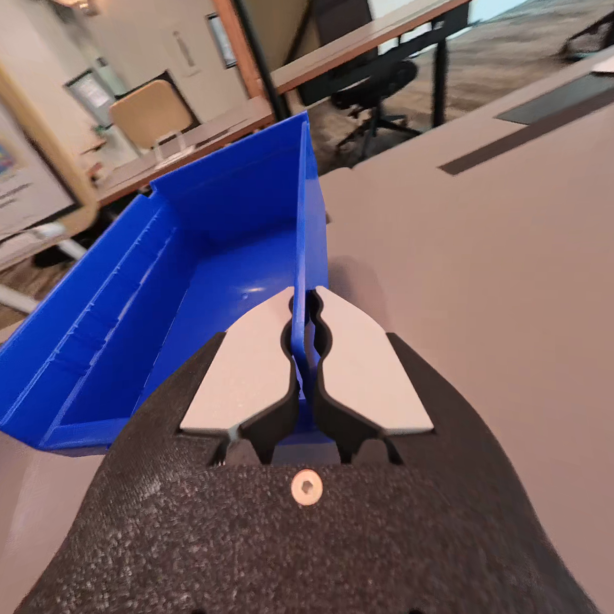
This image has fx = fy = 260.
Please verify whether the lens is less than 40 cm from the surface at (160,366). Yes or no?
yes

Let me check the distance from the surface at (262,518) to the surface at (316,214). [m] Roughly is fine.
Looks like 0.19 m.

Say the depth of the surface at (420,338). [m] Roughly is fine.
0.24 m.

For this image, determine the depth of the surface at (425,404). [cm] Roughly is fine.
7 cm or so.

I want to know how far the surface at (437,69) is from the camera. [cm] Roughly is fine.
Estimated at 166 cm.

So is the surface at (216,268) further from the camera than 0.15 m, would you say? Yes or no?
yes

